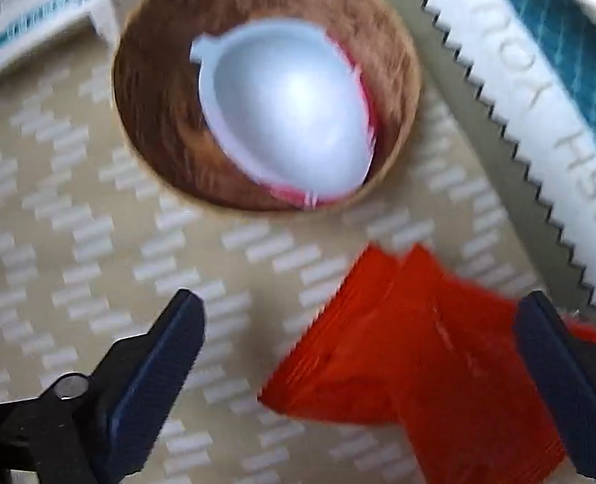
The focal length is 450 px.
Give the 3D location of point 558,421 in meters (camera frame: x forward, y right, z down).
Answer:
(0.080, 0.054, 0.041)

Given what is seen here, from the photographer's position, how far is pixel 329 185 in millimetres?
128

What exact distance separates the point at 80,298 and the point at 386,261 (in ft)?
0.357

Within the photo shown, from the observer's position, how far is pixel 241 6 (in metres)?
0.151

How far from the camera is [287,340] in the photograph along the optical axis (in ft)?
0.489

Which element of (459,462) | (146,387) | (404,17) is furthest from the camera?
(404,17)

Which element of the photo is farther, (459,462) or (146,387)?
(459,462)

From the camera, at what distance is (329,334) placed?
136 millimetres

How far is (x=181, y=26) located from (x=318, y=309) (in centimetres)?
10.9

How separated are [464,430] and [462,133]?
0.363 feet

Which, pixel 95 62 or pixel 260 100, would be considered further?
pixel 95 62

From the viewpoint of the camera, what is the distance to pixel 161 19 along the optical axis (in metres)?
0.134

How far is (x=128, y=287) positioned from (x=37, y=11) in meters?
0.116

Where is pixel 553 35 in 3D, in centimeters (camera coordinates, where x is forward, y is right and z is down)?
(17.7, 12.3, -9.8)

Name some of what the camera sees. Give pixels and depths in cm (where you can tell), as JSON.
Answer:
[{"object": "red foil wrapper", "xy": [429, 386]}, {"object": "white plastic cup", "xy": [282, 114], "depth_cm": 14.0}, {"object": "brown bowl", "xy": [164, 56], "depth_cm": 14.0}, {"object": "white medicine box", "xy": [10, 26], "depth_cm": 14.3}]

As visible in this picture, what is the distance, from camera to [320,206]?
12.5cm

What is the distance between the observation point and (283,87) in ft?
0.469

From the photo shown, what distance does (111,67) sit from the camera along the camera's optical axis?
0.119 metres
